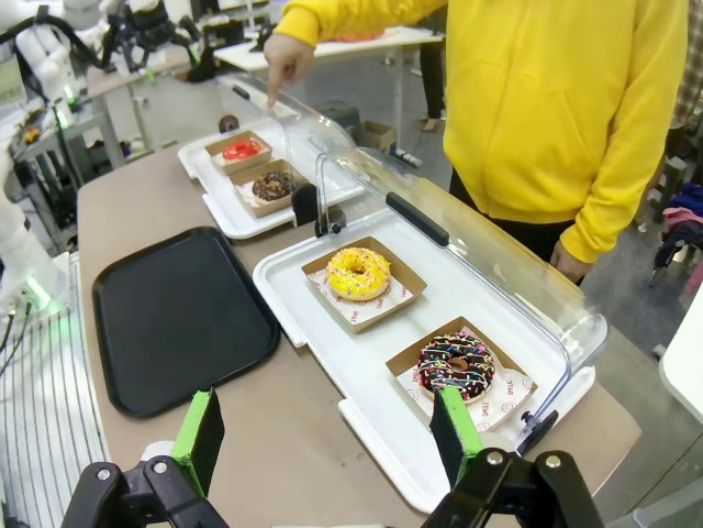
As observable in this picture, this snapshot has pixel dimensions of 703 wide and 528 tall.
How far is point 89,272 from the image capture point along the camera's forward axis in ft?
2.132

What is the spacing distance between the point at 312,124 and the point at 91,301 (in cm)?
48.4

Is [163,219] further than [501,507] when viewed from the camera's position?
Yes

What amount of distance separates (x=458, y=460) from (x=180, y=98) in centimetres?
350.6

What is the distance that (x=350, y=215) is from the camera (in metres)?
0.714

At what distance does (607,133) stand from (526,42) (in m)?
0.194

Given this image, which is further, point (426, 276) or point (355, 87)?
point (355, 87)

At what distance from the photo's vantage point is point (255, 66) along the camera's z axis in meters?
1.531

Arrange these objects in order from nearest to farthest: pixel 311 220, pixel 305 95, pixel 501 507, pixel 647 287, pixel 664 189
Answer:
pixel 501 507 < pixel 311 220 < pixel 647 287 < pixel 664 189 < pixel 305 95

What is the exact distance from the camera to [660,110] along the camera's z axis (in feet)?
1.371

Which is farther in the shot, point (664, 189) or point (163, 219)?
point (664, 189)

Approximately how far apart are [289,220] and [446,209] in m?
0.344

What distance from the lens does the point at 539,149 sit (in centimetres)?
57.4

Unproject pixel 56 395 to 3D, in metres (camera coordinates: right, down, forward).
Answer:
(-0.565, 0.236, 0.585)

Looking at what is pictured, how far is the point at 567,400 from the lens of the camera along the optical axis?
42.0cm

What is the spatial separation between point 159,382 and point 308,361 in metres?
0.210

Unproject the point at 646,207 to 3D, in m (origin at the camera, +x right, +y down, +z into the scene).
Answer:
(1.956, -0.429, 2.111)

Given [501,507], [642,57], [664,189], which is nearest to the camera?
[501,507]

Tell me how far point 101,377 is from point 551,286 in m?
0.593

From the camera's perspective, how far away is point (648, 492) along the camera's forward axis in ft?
3.151

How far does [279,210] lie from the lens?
0.731 metres

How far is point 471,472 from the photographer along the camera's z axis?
0.290ft

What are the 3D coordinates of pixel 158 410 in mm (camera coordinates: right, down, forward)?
(-250, 179, 451)
